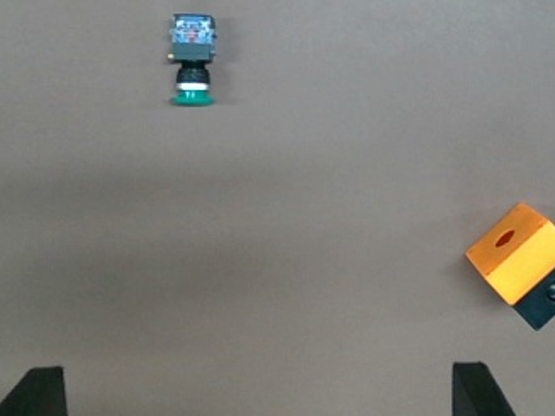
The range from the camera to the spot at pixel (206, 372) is 65.6 cm.
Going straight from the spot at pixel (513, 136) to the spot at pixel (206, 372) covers 36.6 cm.
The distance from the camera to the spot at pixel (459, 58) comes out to 57.5 cm.
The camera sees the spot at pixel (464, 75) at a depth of 57.8 cm.
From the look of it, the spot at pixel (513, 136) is 58.8 cm from the camera.
